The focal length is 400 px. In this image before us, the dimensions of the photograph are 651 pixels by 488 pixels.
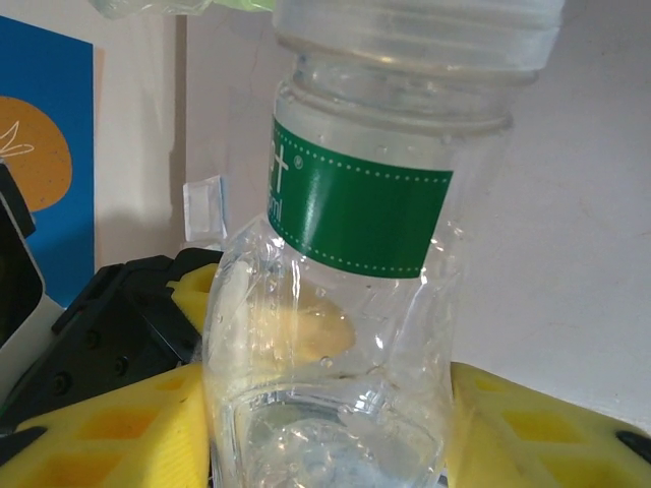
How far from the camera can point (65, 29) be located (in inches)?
23.34

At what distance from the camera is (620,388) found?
0.281 metres

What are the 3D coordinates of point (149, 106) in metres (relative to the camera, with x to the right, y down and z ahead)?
(-0.305, -0.241, 0.694)

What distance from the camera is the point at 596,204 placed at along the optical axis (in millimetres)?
288

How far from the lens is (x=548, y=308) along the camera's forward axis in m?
0.311

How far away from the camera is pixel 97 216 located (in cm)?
64.1

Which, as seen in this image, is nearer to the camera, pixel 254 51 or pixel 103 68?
pixel 254 51

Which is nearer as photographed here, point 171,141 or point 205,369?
point 205,369

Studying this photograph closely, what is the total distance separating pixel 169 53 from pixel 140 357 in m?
0.714

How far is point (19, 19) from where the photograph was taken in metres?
0.552

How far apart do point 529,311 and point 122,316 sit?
11.76 inches

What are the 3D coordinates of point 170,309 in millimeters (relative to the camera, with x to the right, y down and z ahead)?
(-55, 24, 144)

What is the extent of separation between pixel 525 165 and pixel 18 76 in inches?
25.89

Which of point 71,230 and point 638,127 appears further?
point 71,230

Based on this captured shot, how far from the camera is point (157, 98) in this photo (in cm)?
70.4

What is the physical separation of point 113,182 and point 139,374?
597mm

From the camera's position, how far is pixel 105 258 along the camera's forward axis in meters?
0.654
